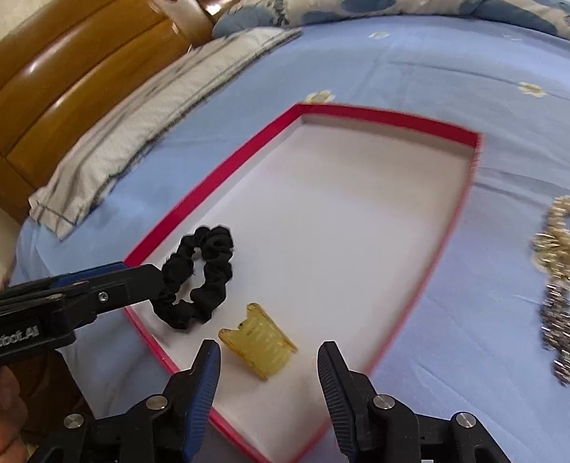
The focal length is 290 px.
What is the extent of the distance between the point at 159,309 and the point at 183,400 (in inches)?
5.11

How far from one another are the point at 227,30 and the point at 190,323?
3.038ft

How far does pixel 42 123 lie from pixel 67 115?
0.08m

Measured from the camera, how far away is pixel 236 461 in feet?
0.40

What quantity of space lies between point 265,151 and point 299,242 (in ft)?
0.46

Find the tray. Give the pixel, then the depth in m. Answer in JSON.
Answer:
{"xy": [423, 125], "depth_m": 0.242}

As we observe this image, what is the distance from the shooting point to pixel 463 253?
0.550ft

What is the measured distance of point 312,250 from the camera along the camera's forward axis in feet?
0.68

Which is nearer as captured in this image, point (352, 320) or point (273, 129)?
point (352, 320)

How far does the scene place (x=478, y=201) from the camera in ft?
0.62

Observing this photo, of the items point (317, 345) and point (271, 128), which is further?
point (271, 128)

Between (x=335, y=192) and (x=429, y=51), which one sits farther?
(x=429, y=51)

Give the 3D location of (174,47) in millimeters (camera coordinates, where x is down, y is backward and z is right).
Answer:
(-667, -814, -365)

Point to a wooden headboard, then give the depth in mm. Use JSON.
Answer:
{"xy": [71, 69], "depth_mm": 590}

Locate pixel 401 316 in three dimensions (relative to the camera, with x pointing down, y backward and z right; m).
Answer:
(0.047, -0.153, 0.068)

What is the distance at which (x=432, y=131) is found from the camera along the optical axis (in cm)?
23.8

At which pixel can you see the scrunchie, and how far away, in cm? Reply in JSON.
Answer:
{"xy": [198, 280], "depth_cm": 21.6}

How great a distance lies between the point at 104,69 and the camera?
0.67 meters

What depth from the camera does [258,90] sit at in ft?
1.53

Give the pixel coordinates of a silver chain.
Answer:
[564, 326]

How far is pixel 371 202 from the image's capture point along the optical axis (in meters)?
0.22
